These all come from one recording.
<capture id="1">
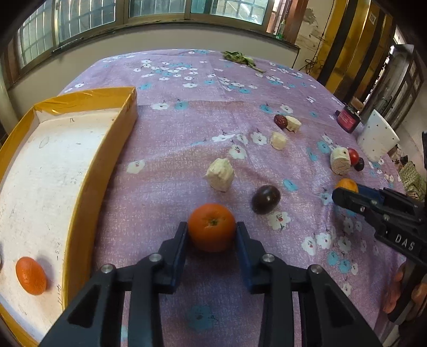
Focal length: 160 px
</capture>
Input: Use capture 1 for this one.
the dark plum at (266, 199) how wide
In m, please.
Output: ~0.028 m
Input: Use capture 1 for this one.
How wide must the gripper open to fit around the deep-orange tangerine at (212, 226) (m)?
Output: ~0.032 m
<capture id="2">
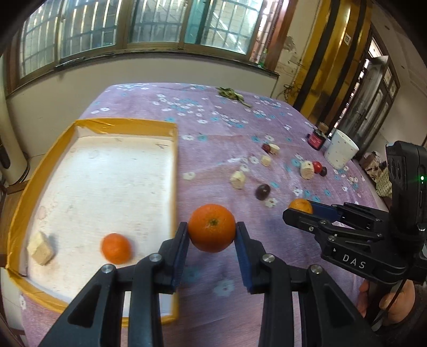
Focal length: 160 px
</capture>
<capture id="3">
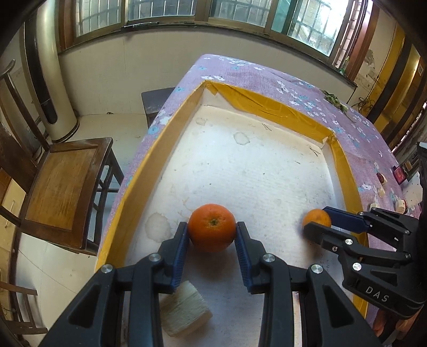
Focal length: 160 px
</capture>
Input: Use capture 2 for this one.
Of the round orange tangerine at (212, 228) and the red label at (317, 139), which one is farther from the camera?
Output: the red label
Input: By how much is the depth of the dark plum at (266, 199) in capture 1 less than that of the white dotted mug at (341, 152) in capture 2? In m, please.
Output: 0.245 m
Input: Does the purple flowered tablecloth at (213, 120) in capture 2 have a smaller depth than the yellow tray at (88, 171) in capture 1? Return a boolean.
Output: false
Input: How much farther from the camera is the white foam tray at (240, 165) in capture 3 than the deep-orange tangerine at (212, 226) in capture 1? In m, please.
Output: 0.073 m
